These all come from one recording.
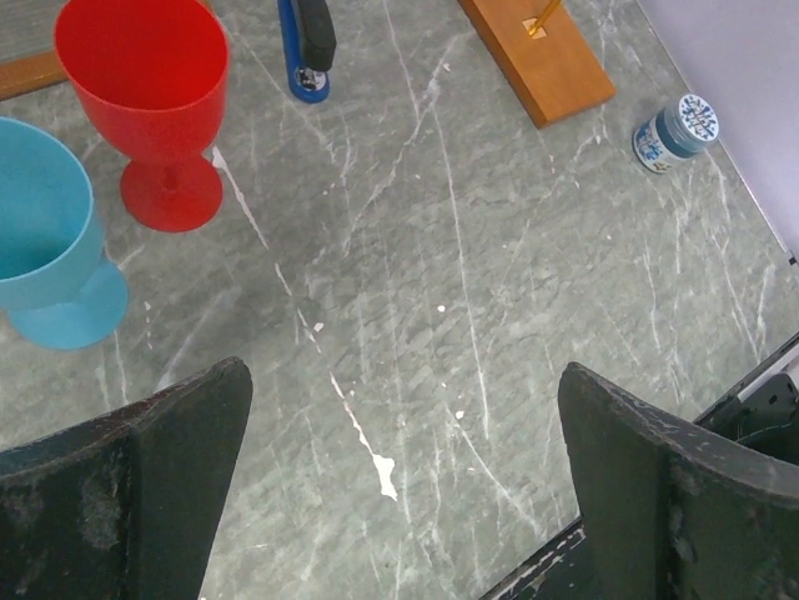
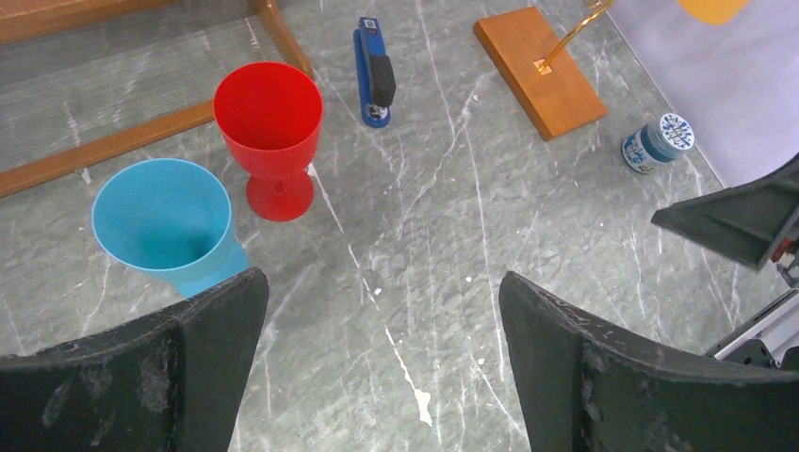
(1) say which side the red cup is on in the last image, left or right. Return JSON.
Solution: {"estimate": "left"}
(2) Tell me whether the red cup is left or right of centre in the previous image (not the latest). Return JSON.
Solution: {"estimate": "left"}
